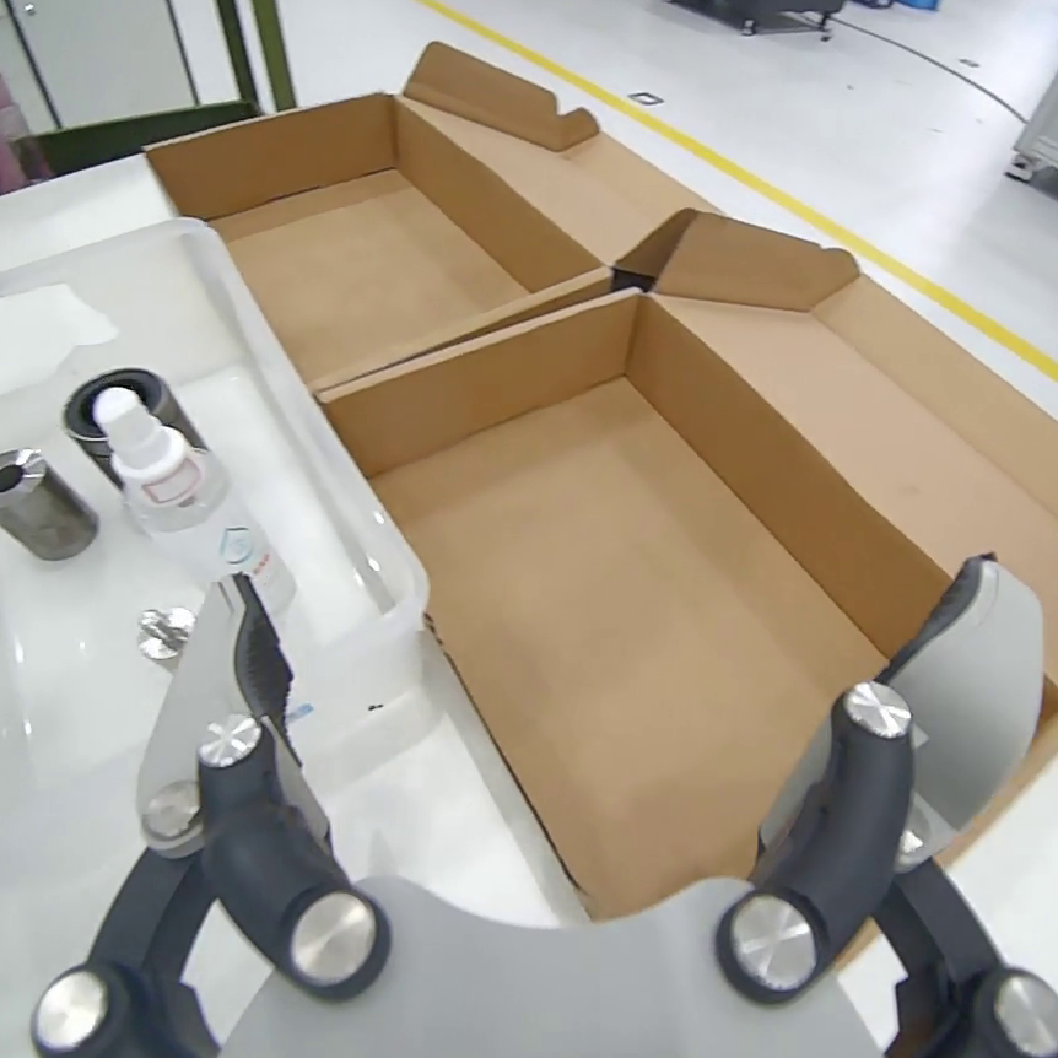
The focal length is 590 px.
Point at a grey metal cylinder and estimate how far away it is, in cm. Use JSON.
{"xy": [31, 502], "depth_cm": 28.4}
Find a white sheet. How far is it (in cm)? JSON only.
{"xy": [31, 339], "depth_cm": 32.0}
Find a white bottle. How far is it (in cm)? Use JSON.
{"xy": [184, 481], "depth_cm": 22.6}
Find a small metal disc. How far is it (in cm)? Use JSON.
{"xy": [163, 630], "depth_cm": 24.8}
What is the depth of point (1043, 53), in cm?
378.4
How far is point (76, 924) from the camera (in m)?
0.229
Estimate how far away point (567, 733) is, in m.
0.286
